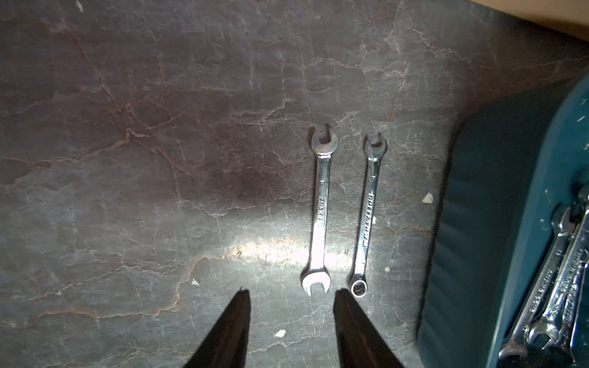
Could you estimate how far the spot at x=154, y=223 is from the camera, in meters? roughly 0.148m
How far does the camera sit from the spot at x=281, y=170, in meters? roughly 0.152m
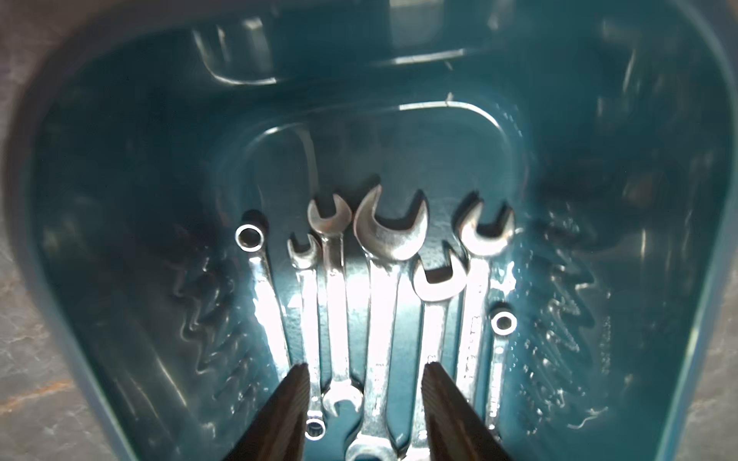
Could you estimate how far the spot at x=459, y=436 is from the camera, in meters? roughly 0.062m
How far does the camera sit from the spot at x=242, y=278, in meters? roughly 0.125m
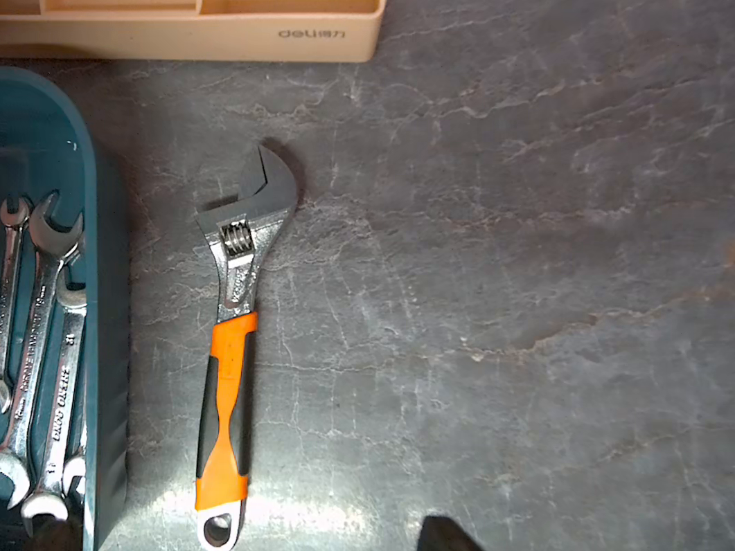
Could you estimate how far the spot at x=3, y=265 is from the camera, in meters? roughly 0.234m
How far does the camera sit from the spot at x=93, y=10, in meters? roughly 0.214m
